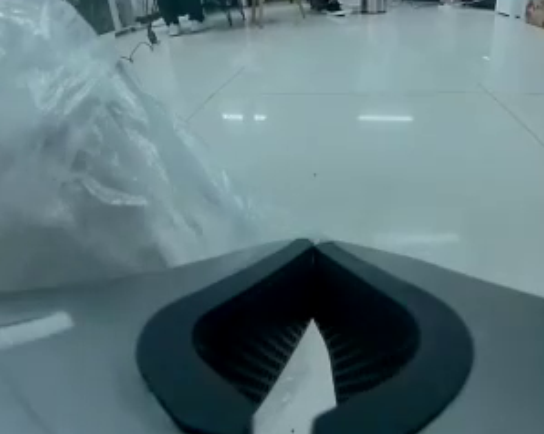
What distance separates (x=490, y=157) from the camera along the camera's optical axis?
1.287 feet

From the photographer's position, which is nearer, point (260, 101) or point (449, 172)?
point (449, 172)

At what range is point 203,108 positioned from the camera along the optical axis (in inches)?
27.94

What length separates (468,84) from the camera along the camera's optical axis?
23.74 inches

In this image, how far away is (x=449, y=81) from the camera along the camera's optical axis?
63.6 cm

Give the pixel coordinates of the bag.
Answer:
(30, 132)

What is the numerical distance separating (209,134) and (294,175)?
0.26 metres

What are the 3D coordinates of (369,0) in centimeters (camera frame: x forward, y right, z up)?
(177.4, 82.7, 183.2)

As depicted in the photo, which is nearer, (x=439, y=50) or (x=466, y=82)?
(x=466, y=82)

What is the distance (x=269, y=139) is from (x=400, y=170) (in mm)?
268

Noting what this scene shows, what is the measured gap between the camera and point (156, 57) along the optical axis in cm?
133.0

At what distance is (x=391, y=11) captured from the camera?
73.04 inches

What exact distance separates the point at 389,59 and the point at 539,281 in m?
0.90

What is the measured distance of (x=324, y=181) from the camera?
0.43 metres

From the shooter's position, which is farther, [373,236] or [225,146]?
[225,146]

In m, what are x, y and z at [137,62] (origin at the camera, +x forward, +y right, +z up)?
(1.297, -0.771, 0.774)

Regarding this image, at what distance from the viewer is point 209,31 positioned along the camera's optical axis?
1797 mm

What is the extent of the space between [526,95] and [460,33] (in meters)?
0.96
